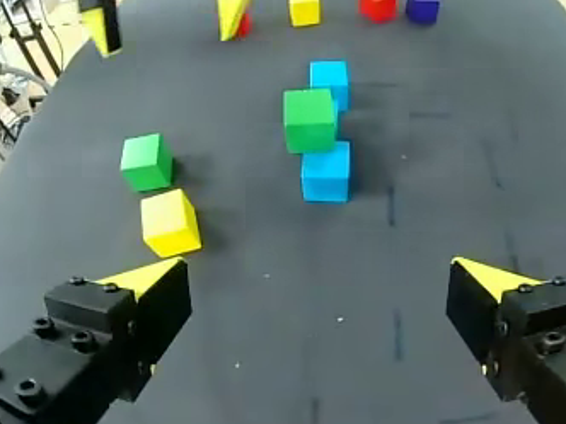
### Is pixel x=338, y=266 further back in the scene than the purple cube located at x=423, y=4?
a) Yes
b) No
b

### Is pixel x=391, y=126 further back in the scene than pixel x=50, y=17?
a) Yes
b) No
b

### Is pixel x=404, y=198 further back in the scene than pixel x=75, y=9?
a) Yes
b) No
b

### Is pixel x=188, y=80 further back in the scene than pixel x=341, y=94?
a) Yes
b) No
a

